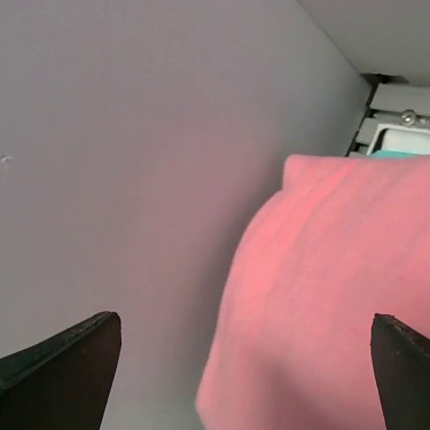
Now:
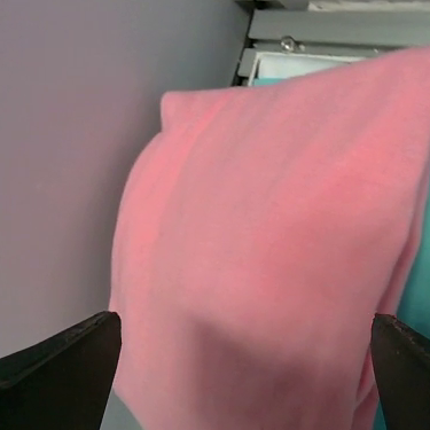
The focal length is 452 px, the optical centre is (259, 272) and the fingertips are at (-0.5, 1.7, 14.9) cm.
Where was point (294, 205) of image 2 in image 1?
[417, 280]
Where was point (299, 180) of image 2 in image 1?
[425, 256]
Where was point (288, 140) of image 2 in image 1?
[415, 215]
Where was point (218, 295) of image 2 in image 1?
[331, 357]
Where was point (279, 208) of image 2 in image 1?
[403, 282]
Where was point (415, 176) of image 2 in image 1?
out of view
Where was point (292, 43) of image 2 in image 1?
[414, 116]
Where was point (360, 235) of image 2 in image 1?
out of view
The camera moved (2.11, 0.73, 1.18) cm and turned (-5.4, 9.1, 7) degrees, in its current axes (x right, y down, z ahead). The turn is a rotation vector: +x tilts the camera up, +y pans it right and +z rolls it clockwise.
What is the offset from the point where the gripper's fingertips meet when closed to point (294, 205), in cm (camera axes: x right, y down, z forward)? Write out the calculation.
In image 1: (417, 280)
Lens distortion: small
Without the rotation = (417, 280) rotated by (5.4, -9.1, -7) degrees = (338, 224)
Parallax in x = 338 − 294 = 44 px
Pixels from centre = 338 − 259 = 79 px
Depth = (focal length × move right − pixels from centre × move ahead) ÷ parallax = (452 × 2.11 − 79 × 1.18) ÷ 44 = (953.72 − 93.22) ÷ 44 = 860.5 ÷ 44 = 19.6 cm
Right of the camera = (x − centre x) × depth ÷ focal length = (294 − 259) × 19.6 ÷ 452 = 1.5 cm
Down from the camera = (y − centre y) × depth ÷ focal length = (205 − 272) × 19.6 ÷ 452 = -2.9 cm
From the fingertips = (right, down, depth) − fingertips = (1.5, -2.9, 19.6) − (-0.5, 1.7, 14.9) = (2.0, -4.6, 4.7) cm
If I closed now, would that point be between the fingertips? no
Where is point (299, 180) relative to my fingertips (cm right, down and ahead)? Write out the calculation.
In image 1: (425, 256)
Lens distortion: small
Without the rotation = (425, 256) rotated by (5.4, -9.1, -7) degrees = (343, 199)
Parallax in x = 343 − 299 = 44 px
Pixels from centre = 343 − 259 = 84 px
Depth = (focal length × move right − pixels from centre × move ahead) ÷ parallax = (452 × 2.11 − 84 × 1.18) ÷ 44 = (953.72 − 99.12) ÷ 44 = 854.6 ÷ 44 = 19.4 cm
Right of the camera = (x − centre x) × depth ÷ focal length = (299 − 259) × 19.4 ÷ 452 = 1.7 cm
Down from the camera = (y − centre y) × depth ÷ focal length = (180 − 272) × 19.4 ÷ 452 = -3.9 cm
From the fingertips = (right, down, depth) − fingertips = (1.7, -3.9, 19.4) − (-0.5, 1.7, 14.9) = (2.2, -5.6, 4.5) cm
If I closed now, would that point be between the fingertips? no
